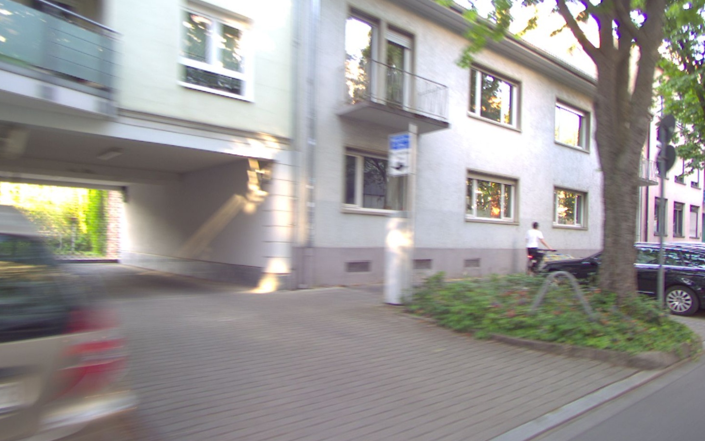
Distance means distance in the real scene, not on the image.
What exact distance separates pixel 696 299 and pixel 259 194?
944 cm

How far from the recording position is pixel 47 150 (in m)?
10.6

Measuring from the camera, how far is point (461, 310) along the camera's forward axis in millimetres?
7251

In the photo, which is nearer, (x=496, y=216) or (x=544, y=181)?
(x=496, y=216)

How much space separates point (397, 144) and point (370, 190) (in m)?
6.67

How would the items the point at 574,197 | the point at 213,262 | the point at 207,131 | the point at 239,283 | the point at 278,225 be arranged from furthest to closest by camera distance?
the point at 574,197 → the point at 213,262 → the point at 239,283 → the point at 278,225 → the point at 207,131

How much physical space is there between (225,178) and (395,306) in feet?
18.8

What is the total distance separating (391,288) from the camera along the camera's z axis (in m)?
8.88

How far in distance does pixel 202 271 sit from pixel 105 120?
18.6 ft

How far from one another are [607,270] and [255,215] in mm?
6976

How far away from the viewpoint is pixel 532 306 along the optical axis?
6.91m

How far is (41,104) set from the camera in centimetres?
702

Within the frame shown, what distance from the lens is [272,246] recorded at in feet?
33.6

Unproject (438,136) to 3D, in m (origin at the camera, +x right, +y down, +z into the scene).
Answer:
(2.39, -2.24, 13.73)

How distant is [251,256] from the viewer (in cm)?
1088

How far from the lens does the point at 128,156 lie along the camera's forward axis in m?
11.2

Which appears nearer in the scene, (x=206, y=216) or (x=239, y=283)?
(x=239, y=283)

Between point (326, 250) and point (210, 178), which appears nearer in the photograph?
point (326, 250)

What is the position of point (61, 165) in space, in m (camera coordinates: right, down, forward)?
(-7.40, -1.34, 11.91)

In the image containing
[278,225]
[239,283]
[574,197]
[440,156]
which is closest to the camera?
[278,225]

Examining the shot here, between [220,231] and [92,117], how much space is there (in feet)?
15.7

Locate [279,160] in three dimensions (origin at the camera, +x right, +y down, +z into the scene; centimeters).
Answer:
(-155, -121, 1015)

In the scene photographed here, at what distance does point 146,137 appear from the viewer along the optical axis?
27.1 ft
